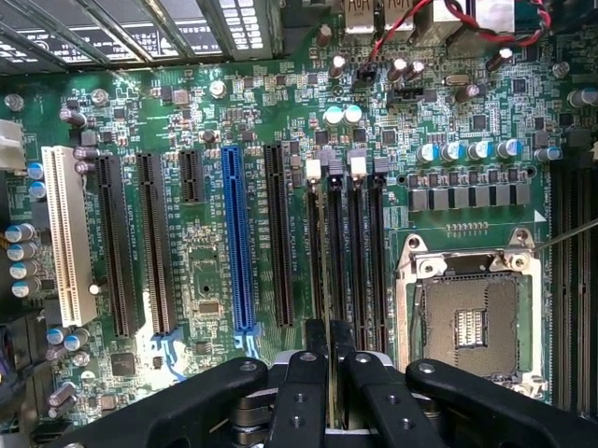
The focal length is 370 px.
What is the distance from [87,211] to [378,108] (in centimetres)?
15.6

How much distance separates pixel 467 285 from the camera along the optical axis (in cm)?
18.9

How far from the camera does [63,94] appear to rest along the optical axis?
0.180m

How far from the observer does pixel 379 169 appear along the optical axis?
0.542ft

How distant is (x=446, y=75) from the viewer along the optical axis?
0.182 meters

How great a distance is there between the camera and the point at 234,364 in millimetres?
104

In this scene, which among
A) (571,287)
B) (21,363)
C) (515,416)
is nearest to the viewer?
(515,416)

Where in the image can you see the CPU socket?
(472, 322)

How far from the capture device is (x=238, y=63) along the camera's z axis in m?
0.181

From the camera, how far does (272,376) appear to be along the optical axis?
0.108m

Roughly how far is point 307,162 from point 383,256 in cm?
6.1

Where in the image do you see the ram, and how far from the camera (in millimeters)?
(327, 289), 182 millimeters

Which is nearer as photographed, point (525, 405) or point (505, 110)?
point (525, 405)

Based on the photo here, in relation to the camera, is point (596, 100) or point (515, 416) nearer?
point (515, 416)

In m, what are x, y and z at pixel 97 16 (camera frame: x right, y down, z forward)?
(-0.074, -0.078, 0.133)

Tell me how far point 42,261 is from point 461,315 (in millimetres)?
218

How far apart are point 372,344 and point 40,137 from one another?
0.198 meters

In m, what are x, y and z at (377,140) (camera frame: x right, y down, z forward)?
(0.040, -0.044, 0.185)

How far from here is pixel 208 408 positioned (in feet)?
0.290
